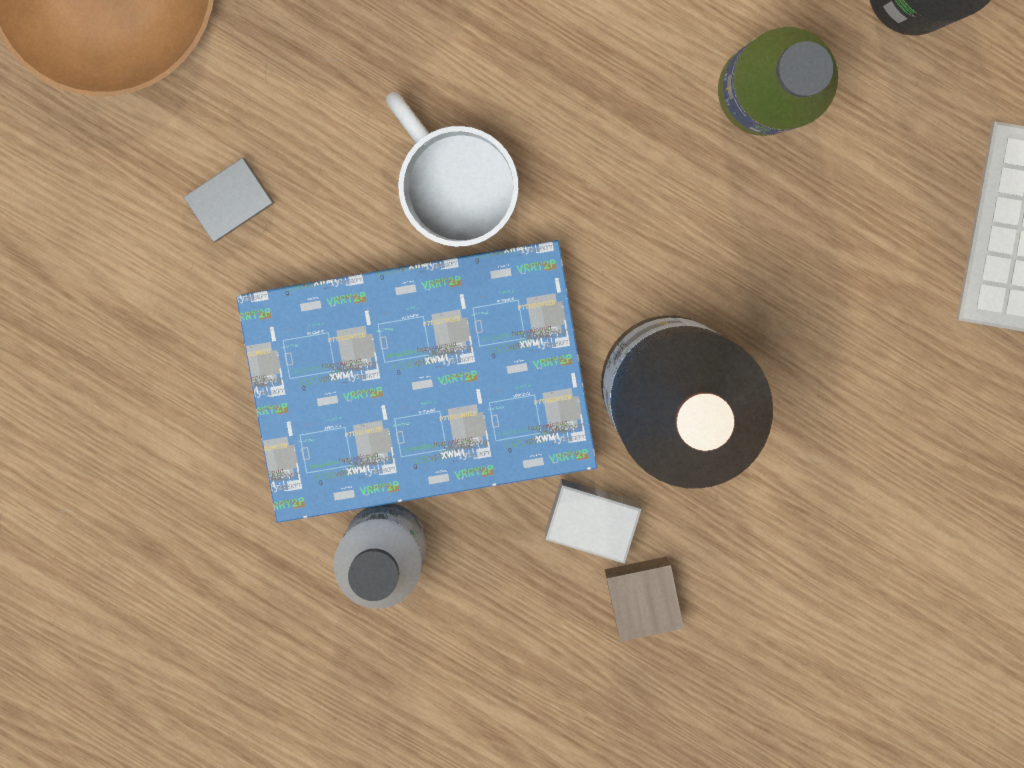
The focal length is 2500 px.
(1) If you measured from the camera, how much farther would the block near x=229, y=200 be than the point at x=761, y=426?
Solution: about 22 centimeters
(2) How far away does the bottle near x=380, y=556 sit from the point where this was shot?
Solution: about 149 centimeters
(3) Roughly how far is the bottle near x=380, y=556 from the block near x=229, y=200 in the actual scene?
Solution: about 27 centimeters
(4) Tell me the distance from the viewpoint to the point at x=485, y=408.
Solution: about 157 centimeters
